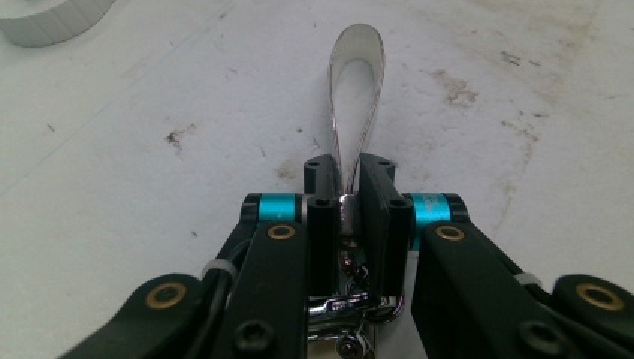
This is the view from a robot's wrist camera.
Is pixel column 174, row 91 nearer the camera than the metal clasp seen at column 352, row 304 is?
No.
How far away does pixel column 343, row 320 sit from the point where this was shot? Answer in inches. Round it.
3in.
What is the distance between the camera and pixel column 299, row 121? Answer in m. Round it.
0.13m.
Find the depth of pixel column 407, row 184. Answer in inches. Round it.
5in.
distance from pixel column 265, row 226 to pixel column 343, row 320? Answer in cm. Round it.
3cm.
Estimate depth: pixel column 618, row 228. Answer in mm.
104mm.
